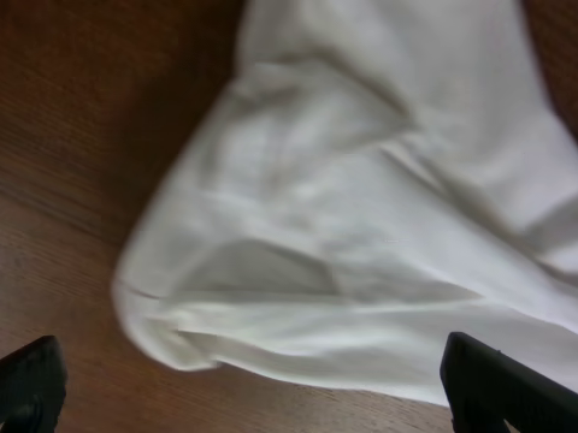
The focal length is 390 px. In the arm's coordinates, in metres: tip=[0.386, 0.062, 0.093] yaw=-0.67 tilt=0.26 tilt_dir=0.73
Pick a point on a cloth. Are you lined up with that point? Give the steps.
Cloth: pixel (388, 212)
Spot straight below the gripper: (246, 242)
Error right in the picture ≈ 0.073 m
Error up in the picture ≈ 0.016 m
Picture right, in the arm's axes = (cos(yaw), sin(yaw)) = (cos(-0.67), sin(-0.67)) = (0.784, -0.621)
Picture up, in the arm's axes = (-sin(yaw), cos(yaw)) = (0.621, 0.784)
Move = error right · picture right + error up · picture up = 0.073 · (0.784, -0.621) + 0.016 · (0.621, 0.784) = (0.067, -0.033) m
New position = tip + move = (0.386, 0.062) + (0.067, -0.033) = (0.453, 0.029) m
Length of the move = √(0.067² + (-0.033)²) = 0.075 m
Lined up (within 0.02 m)? 0.075 ≥ 0.02, so no
